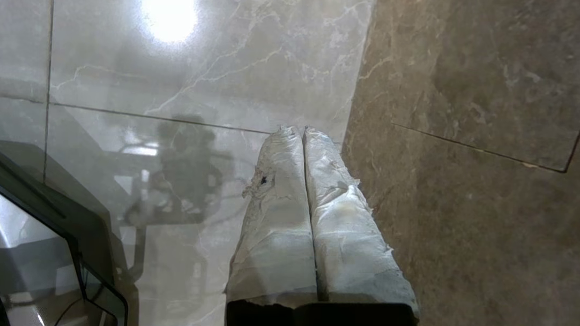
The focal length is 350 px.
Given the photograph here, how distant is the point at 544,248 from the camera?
352 mm

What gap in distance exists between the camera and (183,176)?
668 mm

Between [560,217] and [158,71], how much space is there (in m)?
0.600

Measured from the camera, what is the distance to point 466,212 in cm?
44.4

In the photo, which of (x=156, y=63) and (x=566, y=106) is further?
(x=156, y=63)

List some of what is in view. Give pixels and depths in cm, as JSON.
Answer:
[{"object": "brown marble", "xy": [489, 98], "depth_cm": 42.6}]

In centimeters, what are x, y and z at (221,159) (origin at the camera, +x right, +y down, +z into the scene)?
(-13.8, -0.8, 68.6)

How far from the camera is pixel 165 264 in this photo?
70.3 cm

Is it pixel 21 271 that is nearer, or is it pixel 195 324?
pixel 21 271

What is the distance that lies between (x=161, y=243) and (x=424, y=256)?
491 millimetres

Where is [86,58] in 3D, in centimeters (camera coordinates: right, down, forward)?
(-34.5, -17.7, 55.9)

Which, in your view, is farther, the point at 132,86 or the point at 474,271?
the point at 132,86

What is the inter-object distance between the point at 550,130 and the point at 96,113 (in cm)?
64.5

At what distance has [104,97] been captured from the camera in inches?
22.96

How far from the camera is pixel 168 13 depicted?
58.4 centimetres

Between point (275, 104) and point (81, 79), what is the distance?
1.155 feet

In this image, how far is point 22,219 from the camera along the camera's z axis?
39.1cm

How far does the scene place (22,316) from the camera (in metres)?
0.408
